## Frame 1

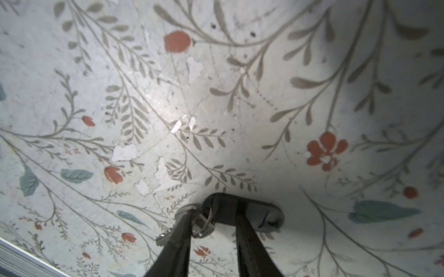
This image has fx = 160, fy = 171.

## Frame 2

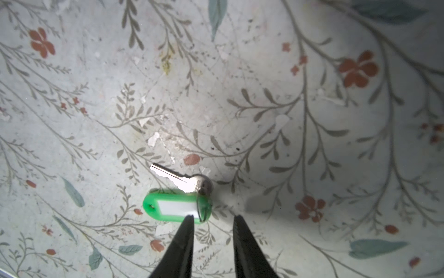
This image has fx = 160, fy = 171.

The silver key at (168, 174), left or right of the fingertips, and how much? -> 2.8cm left
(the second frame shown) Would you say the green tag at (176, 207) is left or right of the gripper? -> Left
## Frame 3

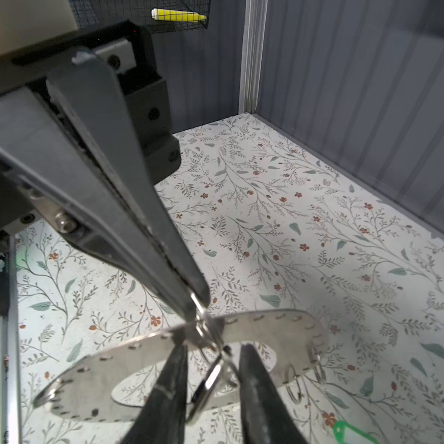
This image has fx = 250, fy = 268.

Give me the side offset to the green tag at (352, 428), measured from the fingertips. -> 16.1cm right
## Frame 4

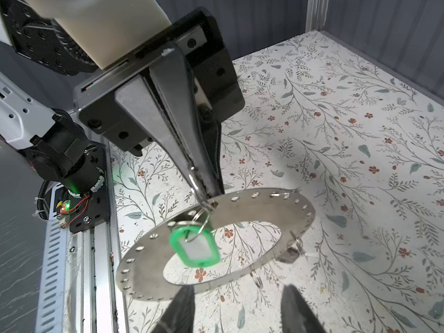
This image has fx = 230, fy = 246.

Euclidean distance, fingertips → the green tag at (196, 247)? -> Approximately 3.3cm
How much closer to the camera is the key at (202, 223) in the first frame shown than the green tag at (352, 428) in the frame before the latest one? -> 19.1cm
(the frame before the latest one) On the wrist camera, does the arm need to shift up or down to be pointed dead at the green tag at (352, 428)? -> Down
